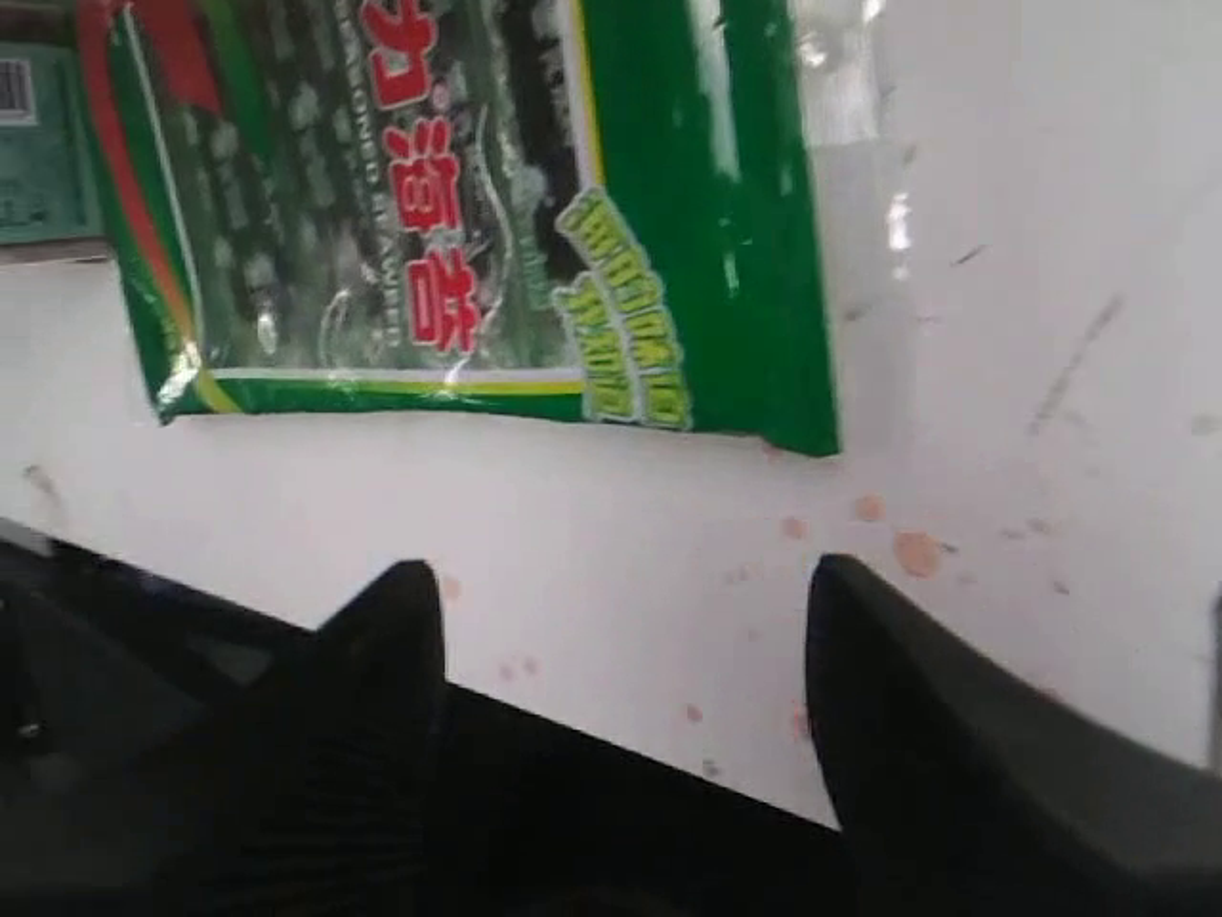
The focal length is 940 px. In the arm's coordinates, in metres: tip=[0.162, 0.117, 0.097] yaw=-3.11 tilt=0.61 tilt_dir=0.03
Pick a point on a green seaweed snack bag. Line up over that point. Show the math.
Green seaweed snack bag: at (480, 213)
Spot straight below the gripper: (907, 428)
Error right in the image ≈ -0.101 m
Error up in the image ≈ 0.040 m
Image right, in the arm's axes = (cos(yaw), sin(yaw)) = (cos(-3.11), sin(-3.11)) = (-1.000, -0.032)
Image up, in the arm's axes = (-sin(yaw), cos(yaw)) = (0.032, -1.000)
Move = error right × image right + error up × image up = -0.101 × (-1.000, -0.032) + 0.040 × (0.032, -1.000) = (0.102, -0.037) m
Goal = tip + move = (0.162, 0.117) + (0.102, -0.037) = (0.264, 0.080) m
Length of the move = √(0.102² + (-0.037)²) = 0.109 m
Lined up to begin with (within 0.02 m)? 0.109 ≥ 0.02, so no
